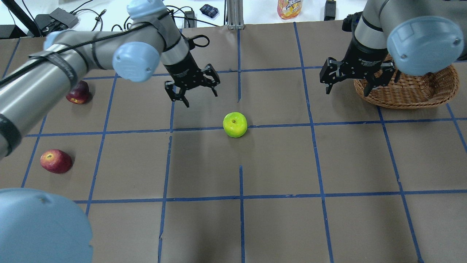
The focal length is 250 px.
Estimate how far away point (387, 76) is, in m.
0.558
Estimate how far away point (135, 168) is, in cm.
84.1
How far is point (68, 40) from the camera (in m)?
0.469
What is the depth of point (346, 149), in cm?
83.1
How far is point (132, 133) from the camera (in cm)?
90.0
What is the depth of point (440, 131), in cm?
83.8
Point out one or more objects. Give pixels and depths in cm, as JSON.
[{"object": "aluminium frame post", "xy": [235, 13], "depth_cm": 99.5}]
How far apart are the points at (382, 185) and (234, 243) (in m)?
0.479
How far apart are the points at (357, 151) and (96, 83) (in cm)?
98.7
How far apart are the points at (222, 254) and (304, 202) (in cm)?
28.4
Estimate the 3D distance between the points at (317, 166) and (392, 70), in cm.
36.9
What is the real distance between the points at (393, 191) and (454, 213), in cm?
17.0
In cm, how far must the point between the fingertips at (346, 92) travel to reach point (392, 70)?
11.8
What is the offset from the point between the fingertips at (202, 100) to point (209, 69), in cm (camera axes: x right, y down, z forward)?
3.1, -6.9, -9.4
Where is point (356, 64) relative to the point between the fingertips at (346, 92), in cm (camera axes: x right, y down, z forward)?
-3.1, -3.8, -12.0
